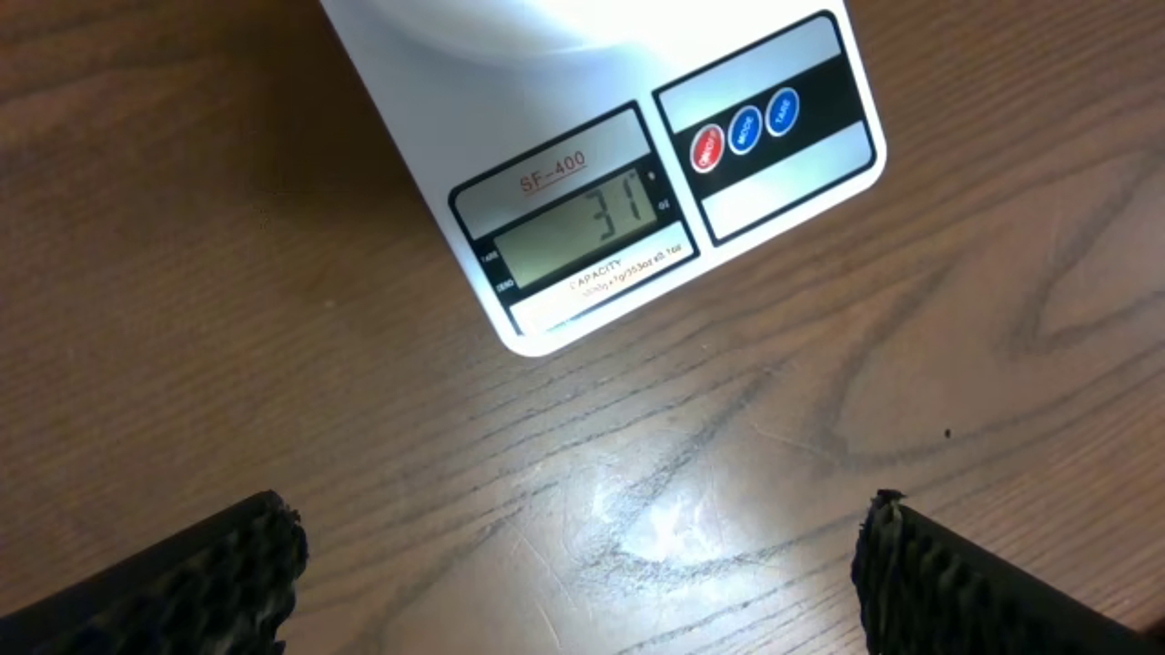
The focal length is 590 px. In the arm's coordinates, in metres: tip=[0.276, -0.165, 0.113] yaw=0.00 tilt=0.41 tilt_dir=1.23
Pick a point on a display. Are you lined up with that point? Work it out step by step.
Display: at (608, 211)
Going straight down, the gripper lands at: (536, 398)
Offset right in the image ≈ 0.021 m
Offset up in the image ≈ 0.065 m
Image right, in the arm's axes = (cos(yaw), sin(yaw)) = (cos(0.00), sin(0.00)) = (1.000, 0.000)
Image up, in the arm's axes = (-sin(yaw), cos(yaw)) = (0.000, 1.000)
Move = offset right × image right + offset up × image up = 0.021 × (1.000, 0.000) + 0.065 × (0.000, 1.000) = (0.021, 0.065) m
Target = tip + move = (0.276, -0.165) + (0.021, 0.065) = (0.297, -0.100) m
Distance to move = √(0.021² + 0.065²) = 0.068 m
Lined up (within 0.02 m)? 0.068 ≥ 0.02, so no
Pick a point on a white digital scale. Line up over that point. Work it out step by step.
White digital scale: at (628, 133)
Going straight down, the gripper lands at: (536, 398)
Offset right in the image ≈ 0.027 m
Offset up in the image ≈ 0.090 m
Image right, in the arm's axes = (cos(yaw), sin(yaw)) = (cos(0.00), sin(0.00)) = (1.000, 0.000)
Image up, in the arm's axes = (-sin(yaw), cos(yaw)) = (0.000, 1.000)
Move = offset right × image right + offset up × image up = 0.027 × (1.000, 0.000) + 0.090 × (0.000, 1.000) = (0.027, 0.090) m
Target = tip + move = (0.276, -0.165) + (0.027, 0.090) = (0.303, -0.075) m
Distance to move = √(0.027² + 0.090²) = 0.094 m
Lined up to begin with (within 0.02 m)? 0.094 ≥ 0.02, so no
